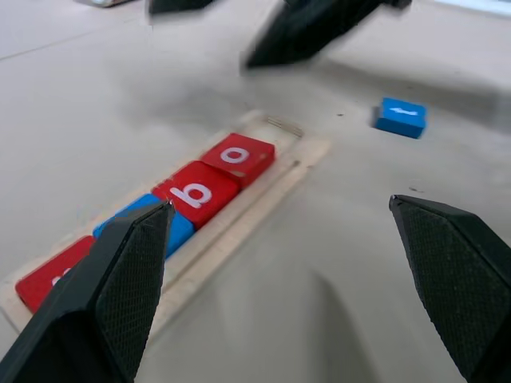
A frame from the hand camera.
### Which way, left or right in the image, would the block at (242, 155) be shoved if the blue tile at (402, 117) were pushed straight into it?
Left.

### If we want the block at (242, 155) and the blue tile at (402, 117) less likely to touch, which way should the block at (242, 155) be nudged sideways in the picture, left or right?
Left.

